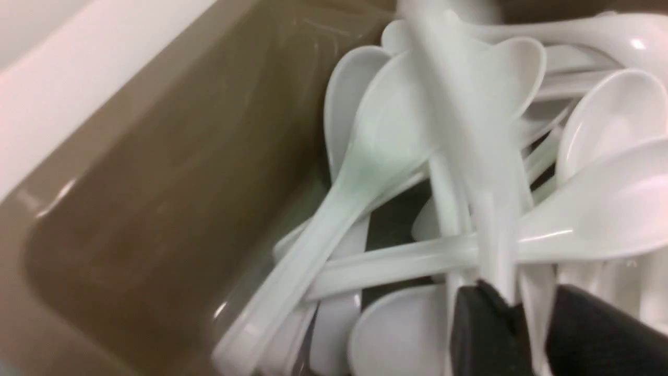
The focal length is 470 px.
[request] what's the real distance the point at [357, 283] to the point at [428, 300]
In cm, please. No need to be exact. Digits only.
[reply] 3
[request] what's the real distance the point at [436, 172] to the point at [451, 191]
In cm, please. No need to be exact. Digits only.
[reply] 1
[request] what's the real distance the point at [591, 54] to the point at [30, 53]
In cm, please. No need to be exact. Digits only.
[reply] 34
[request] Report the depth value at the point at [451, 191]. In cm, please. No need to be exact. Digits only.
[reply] 18
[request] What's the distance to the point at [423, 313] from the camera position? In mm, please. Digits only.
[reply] 172
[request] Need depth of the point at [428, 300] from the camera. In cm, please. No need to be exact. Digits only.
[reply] 17
